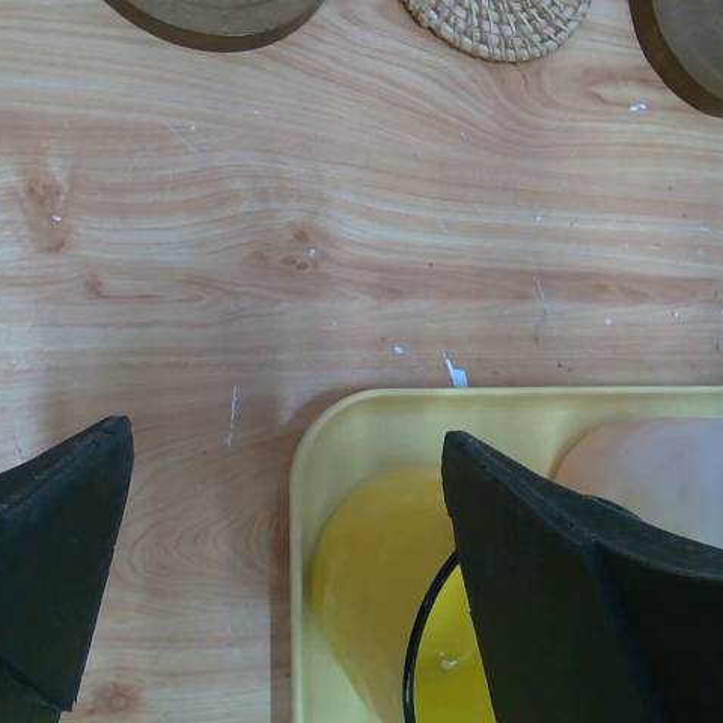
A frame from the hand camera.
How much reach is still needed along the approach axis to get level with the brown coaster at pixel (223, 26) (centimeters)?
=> Looking down the gripper's axis, the fingertips are behind the brown coaster at pixel (223, 26) by 14.7cm.
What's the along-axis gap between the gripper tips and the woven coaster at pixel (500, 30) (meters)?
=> The forward distance from the fingertips along the gripper's pointing direction to the woven coaster at pixel (500, 30) is 0.188m.
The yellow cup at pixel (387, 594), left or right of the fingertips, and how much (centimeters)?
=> The sideways correction needed to align the end effector with the yellow cup at pixel (387, 594) is 2.7cm to the right.
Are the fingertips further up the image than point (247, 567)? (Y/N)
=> Y.
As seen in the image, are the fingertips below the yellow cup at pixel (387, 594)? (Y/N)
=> N.
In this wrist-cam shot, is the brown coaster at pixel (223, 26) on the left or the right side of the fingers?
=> From the hand's current position, the brown coaster at pixel (223, 26) is to the left.
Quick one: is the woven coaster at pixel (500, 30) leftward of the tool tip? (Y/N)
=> N
